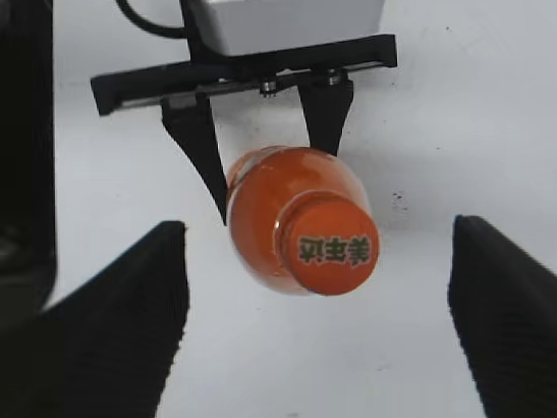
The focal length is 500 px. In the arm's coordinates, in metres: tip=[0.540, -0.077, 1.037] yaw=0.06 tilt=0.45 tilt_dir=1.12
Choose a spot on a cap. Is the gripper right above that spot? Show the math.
Cap: pixel (328, 244)
Spot straight below the gripper: (296, 233)
Offset right in the picture ≈ 0.009 m
Offset up in the picture ≈ -0.004 m
Picture right, in the arm's axes = (cos(yaw), sin(yaw)) = (cos(0.06), sin(0.06)) = (0.998, 0.060)
Picture up, in the arm's axes = (-sin(yaw), cos(yaw)) = (-0.060, 0.998)
Move = offset right * picture right + offset up * picture up = 0.009 * (0.998, 0.060) + (-0.004) * (-0.060, 0.998) = (0.009, -0.003) m
New position = tip + move = (0.540, -0.077) + (0.009, -0.003) = (0.549, -0.080) m
Length of the move = sqrt(0.009^2 + (-0.003)^2) = 0.009 m
Lined up (within 0.02 m)? 0.009 < 0.02, so yes
